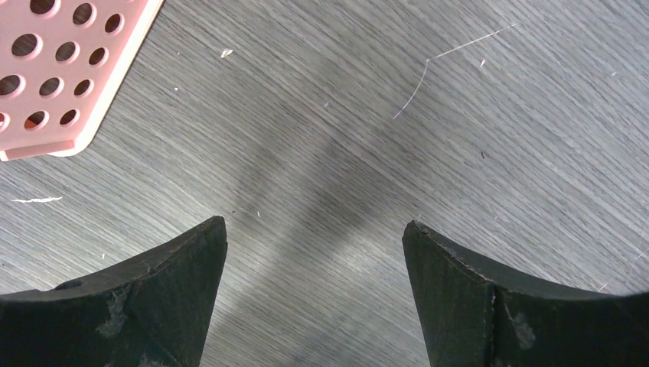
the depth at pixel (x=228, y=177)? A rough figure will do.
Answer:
~0.16 m
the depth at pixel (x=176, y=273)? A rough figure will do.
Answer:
~0.10 m
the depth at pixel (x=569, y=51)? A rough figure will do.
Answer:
~0.14 m
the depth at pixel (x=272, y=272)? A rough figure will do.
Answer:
~0.17 m
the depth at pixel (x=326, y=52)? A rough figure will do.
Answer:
~0.14 m
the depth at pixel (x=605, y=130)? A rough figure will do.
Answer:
~0.15 m
